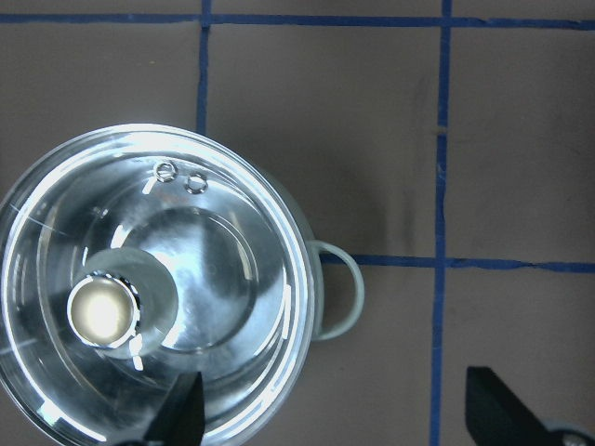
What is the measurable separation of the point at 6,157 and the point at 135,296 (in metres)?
0.317

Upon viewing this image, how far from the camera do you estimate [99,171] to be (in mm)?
328

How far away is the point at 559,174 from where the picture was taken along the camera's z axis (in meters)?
0.423

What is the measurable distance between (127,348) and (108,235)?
0.161m

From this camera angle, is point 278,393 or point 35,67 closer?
point 278,393

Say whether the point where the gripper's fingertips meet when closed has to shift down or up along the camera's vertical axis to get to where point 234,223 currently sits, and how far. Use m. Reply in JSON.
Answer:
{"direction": "up", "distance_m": 0.057}

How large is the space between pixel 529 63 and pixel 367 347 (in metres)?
0.323

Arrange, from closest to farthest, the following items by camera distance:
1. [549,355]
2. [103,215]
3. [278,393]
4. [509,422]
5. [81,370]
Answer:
[509,422] < [278,393] < [81,370] < [103,215] < [549,355]

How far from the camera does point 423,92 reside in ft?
1.408

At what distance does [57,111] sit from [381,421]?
18.05 inches

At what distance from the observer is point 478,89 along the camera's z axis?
42.7cm

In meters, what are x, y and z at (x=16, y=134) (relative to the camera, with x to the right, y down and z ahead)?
(-0.296, -0.093, 0.451)

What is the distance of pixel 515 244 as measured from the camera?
1.393 feet

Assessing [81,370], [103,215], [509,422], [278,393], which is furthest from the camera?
[103,215]

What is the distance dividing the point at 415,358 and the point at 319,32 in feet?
1.116

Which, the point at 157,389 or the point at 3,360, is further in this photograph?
the point at 157,389

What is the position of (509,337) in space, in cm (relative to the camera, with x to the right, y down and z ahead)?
(20.6, 11.3, 42.5)

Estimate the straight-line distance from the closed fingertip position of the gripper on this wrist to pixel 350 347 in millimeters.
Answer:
283

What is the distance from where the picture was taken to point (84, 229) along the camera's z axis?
366 millimetres

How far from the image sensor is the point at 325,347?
434mm

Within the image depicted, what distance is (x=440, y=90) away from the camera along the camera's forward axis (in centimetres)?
42.8

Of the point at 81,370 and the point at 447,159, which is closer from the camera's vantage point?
the point at 81,370

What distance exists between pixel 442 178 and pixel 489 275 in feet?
0.346

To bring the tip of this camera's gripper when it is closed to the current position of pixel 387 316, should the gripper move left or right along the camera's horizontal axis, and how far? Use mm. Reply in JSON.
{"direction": "right", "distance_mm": 76}

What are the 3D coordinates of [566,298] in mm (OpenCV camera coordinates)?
(262, 74, 422)

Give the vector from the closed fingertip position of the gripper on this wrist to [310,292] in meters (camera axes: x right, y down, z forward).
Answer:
(-0.004, -0.008, 0.151)

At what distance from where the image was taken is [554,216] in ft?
1.387
